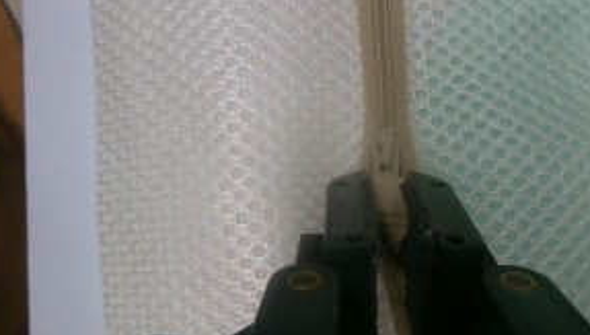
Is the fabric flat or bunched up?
The fabric is lying flat.
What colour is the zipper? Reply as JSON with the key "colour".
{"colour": "beige"}
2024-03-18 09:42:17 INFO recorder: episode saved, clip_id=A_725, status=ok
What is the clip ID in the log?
The clip ID is A_725.
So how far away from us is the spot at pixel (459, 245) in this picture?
Around 7.0 centimeters.
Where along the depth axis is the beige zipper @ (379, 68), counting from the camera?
Around 10.6 centimeters.
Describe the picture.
A dark two-jawed gripper is positioned at the slider of a zipper running between areas of mesh fabric.
